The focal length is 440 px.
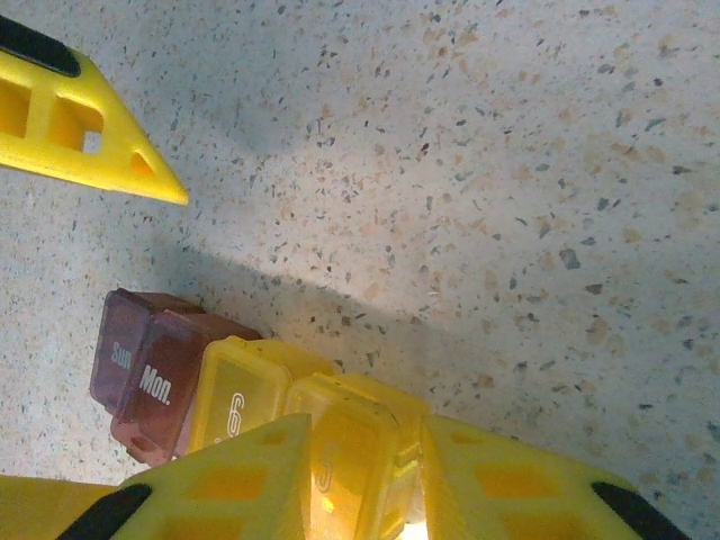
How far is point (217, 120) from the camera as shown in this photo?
0.522 ft

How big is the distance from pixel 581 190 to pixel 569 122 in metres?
0.01

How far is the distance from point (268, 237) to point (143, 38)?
0.12 metres

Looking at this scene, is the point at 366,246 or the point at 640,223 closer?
the point at 640,223

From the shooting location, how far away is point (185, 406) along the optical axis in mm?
117

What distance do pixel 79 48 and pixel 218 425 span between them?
22.3 cm

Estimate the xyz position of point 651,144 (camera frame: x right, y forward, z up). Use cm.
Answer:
(5.7, 8.5, 2.5)

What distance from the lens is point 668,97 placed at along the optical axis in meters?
0.08

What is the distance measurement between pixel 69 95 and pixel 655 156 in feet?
0.40

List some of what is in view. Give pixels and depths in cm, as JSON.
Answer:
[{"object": "end yellow container", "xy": [354, 432], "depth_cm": 8.9}]

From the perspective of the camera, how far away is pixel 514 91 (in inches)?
3.96

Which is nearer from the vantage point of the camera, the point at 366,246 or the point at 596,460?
the point at 596,460

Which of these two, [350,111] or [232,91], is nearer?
[350,111]

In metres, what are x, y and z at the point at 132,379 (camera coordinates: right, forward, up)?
(-0.068, 0.130, -0.031)

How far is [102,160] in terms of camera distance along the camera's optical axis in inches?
3.91

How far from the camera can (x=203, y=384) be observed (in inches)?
4.44

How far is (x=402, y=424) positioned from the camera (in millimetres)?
91

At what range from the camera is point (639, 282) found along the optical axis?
0.279ft
